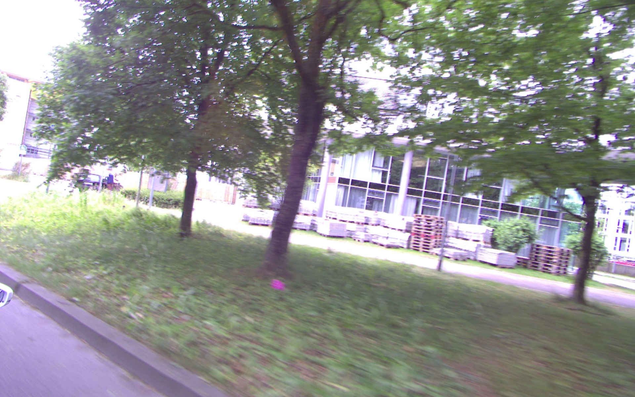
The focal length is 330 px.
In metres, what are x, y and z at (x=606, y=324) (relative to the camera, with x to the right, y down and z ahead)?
(5.36, 2.10, 6.08)

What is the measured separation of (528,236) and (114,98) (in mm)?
15749

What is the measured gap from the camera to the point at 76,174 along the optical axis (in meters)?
5.26

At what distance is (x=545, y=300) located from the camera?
786 cm

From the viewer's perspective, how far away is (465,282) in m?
8.76

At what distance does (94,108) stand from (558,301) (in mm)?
10387

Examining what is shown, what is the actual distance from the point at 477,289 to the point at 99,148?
27.7 feet

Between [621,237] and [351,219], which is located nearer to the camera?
[351,219]

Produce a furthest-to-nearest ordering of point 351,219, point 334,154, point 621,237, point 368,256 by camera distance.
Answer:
1. point 621,237
2. point 351,219
3. point 368,256
4. point 334,154

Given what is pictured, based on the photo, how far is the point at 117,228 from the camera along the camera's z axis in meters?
7.85

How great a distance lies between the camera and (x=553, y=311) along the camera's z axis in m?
6.33

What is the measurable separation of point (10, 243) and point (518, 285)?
40.7 ft

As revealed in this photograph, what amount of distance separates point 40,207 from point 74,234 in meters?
2.93

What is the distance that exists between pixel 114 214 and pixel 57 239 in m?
3.46

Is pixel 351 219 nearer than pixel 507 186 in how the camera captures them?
Yes

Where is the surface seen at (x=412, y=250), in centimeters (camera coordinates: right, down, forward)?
(446, 200, 1558)

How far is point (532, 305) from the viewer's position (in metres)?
6.74

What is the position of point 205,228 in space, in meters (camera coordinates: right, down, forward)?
(-3.41, 0.60, 9.80)

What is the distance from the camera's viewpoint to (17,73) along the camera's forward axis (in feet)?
179

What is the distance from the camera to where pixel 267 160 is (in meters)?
11.3

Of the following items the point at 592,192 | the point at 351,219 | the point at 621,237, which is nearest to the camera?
the point at 592,192

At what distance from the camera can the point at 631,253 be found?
211 ft

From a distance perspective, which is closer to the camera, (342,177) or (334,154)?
(334,154)
